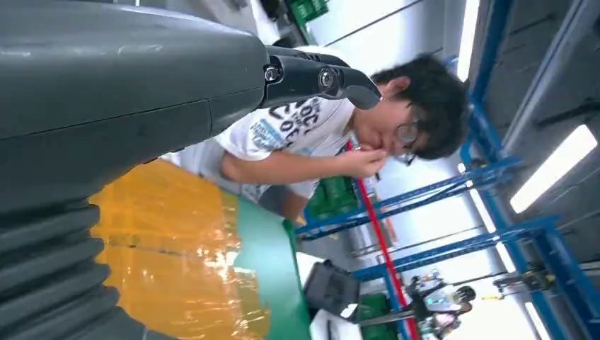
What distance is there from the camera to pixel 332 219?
2.34 m

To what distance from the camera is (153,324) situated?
0.32 metres

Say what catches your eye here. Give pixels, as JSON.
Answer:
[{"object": "sheet", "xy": [170, 263]}]

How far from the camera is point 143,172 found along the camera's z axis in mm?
384
